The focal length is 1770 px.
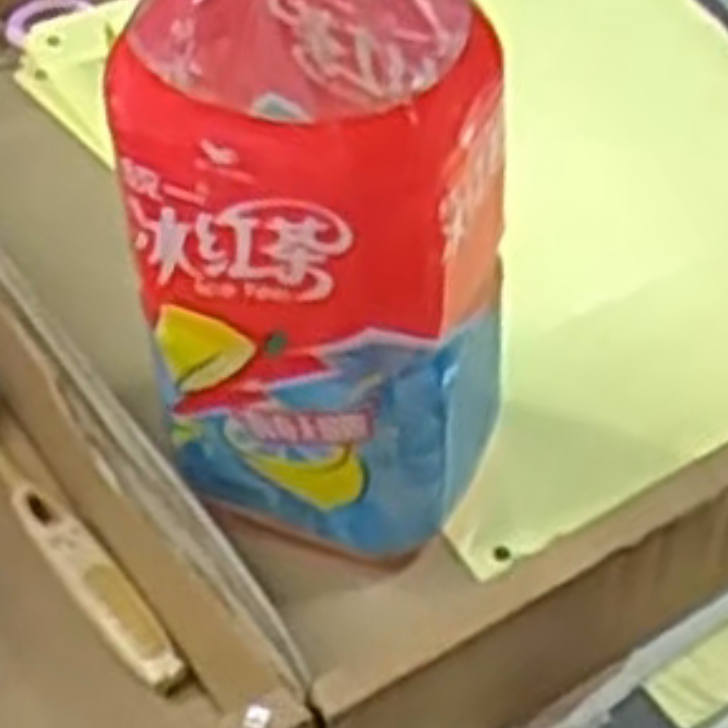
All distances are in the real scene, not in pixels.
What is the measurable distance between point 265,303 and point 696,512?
0.127 metres

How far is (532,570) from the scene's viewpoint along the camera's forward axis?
17.71 inches

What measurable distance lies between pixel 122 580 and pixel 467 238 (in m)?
0.144

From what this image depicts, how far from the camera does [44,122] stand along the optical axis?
651mm

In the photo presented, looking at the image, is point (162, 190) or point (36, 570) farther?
point (36, 570)

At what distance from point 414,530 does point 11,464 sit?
124mm

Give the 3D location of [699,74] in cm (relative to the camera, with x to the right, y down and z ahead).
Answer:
(12.4, -10.7, 65.3)

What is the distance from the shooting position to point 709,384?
558 millimetres

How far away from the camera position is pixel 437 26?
44.7cm

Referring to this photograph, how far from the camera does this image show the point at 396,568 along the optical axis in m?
0.511

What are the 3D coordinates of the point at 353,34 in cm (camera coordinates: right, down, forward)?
(-0.3, -8.7, 46.3)

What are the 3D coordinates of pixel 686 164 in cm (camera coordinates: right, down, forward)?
(11.2, -6.9, 61.6)

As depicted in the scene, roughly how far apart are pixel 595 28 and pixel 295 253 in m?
0.276

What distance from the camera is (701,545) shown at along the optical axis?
48.0cm

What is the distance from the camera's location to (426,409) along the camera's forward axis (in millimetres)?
462

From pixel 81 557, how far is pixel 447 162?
0.169 metres

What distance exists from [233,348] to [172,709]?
0.101m

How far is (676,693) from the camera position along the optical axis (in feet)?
1.601

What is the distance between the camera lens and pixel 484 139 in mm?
424
